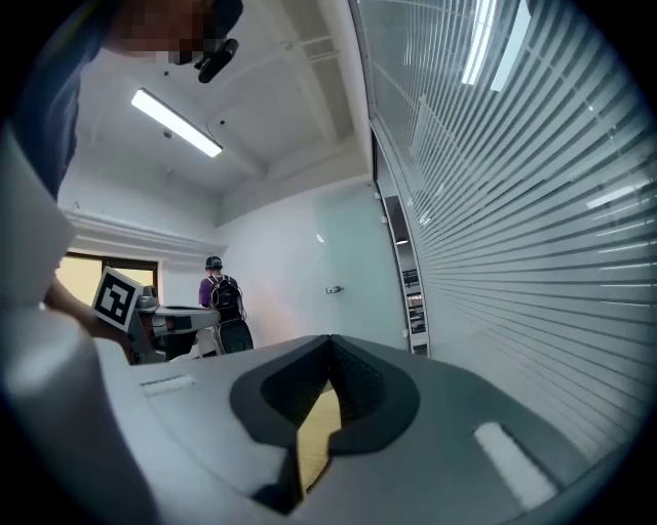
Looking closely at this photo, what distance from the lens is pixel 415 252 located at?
87.1cm

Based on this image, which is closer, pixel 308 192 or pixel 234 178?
pixel 308 192

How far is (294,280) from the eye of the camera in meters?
2.010

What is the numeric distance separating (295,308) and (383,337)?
3.825ft

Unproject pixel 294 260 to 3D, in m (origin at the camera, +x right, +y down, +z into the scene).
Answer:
(-0.471, 0.014, 2.030)

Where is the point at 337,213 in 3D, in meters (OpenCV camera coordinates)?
(0.096, -0.577, 1.884)

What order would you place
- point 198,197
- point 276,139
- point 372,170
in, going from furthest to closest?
point 198,197, point 276,139, point 372,170

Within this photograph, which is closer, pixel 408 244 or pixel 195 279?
pixel 408 244

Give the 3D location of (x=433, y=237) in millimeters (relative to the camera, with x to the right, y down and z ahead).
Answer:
(473, -103, 622)

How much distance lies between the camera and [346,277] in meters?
1.798

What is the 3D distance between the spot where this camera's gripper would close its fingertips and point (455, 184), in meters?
0.562

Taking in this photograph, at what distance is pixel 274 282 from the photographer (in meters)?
2.105

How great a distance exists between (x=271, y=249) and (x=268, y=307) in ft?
2.753

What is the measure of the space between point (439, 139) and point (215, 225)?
3501 mm

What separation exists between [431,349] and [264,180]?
9.893 feet

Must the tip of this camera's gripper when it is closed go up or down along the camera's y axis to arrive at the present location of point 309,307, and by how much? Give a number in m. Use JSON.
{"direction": "down", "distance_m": 0.551}

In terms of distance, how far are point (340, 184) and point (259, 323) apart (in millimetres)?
2341

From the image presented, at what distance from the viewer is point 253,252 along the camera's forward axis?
7.443 feet

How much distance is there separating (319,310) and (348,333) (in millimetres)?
454

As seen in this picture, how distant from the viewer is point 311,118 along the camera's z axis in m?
1.683

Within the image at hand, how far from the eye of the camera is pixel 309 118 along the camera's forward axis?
5.502ft

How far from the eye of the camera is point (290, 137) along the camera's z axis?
194.1 centimetres

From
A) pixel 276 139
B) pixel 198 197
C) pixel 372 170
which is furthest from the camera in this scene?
pixel 198 197

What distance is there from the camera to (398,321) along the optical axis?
1591mm

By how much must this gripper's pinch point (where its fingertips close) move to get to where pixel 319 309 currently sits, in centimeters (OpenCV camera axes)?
(-11.4, 56.2, 177.0)

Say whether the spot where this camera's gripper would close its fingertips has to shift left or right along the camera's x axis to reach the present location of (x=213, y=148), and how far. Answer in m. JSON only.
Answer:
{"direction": "left", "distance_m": 1.264}

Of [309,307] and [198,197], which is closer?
[309,307]
